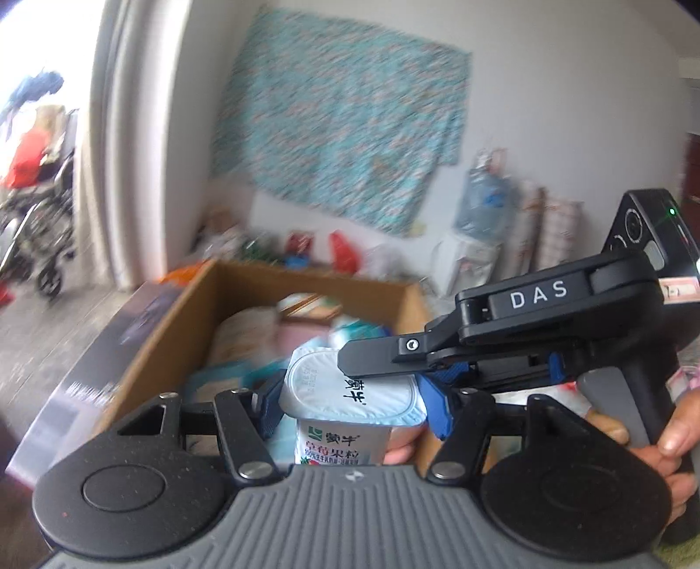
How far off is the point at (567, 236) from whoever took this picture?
about 1.69 meters
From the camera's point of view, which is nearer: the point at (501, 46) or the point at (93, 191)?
the point at (93, 191)
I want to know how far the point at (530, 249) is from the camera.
about 1.83 meters
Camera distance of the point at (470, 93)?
about 1.54 meters
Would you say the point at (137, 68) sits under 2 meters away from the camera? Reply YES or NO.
YES
